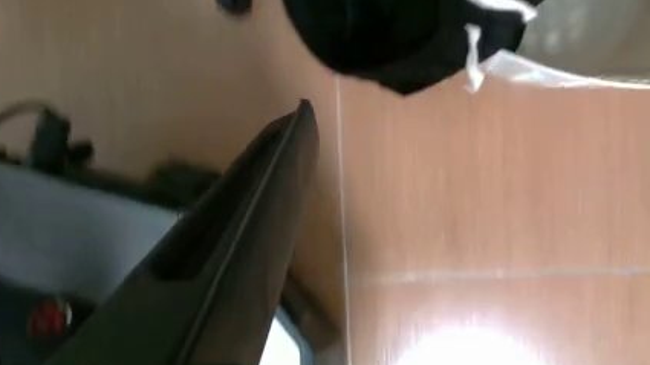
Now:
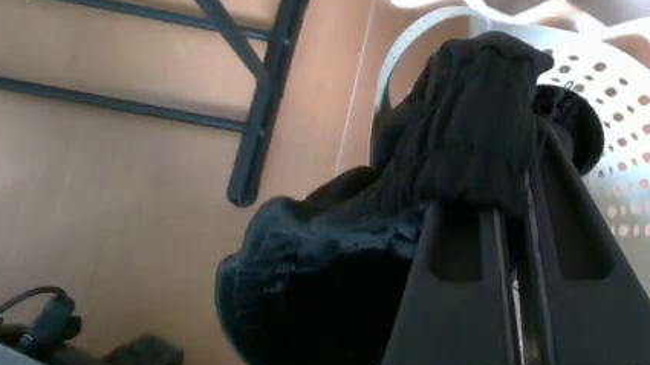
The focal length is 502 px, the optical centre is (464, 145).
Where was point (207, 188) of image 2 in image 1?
[196, 2]
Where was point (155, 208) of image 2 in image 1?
[149, 38]
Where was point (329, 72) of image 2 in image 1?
out of view
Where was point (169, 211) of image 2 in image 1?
[164, 39]
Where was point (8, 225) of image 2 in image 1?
[11, 88]
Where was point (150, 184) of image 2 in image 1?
[135, 13]
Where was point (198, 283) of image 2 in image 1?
[219, 107]
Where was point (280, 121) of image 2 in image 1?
out of view
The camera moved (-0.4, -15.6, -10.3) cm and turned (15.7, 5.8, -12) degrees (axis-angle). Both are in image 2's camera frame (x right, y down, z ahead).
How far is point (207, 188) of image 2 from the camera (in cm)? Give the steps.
Same point in image 1: (196, 2)
Lens distortion: small
Without the rotation = (196, 2) rotated by (-15.7, -5.8, 12) degrees = (166, 81)
Disparity in y = 81 - 188 = -107 px
Pixels from centre = 81 - 145 = -64 px
Depth = (focal length * move down - pixels from centre * move ahead) / disparity = (502 * (-15.6) - (-64) * (-10.3)) / (-107) = (-7831.2 - 659.2) / (-107) = -8490.4 / (-107) = 79.3 cm
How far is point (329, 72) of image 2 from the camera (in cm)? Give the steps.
Same point in image 1: out of view, so can't triangulate
Depth ~ 85.6 cm
